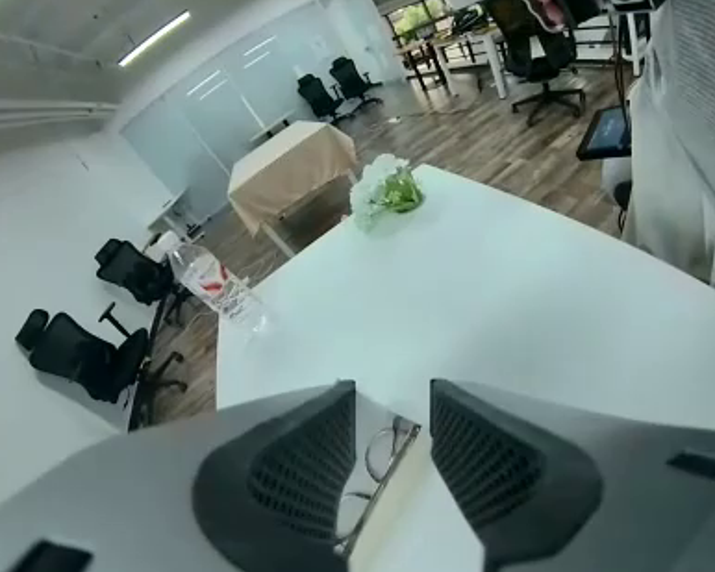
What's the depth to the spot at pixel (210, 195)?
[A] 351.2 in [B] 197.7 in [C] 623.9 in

B

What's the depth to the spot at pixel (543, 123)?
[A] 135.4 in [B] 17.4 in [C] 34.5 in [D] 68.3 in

D

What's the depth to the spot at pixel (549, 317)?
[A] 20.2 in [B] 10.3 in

B

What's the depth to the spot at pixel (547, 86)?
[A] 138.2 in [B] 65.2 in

B

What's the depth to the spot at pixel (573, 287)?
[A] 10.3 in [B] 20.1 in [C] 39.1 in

A

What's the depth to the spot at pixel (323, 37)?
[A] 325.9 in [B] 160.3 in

B

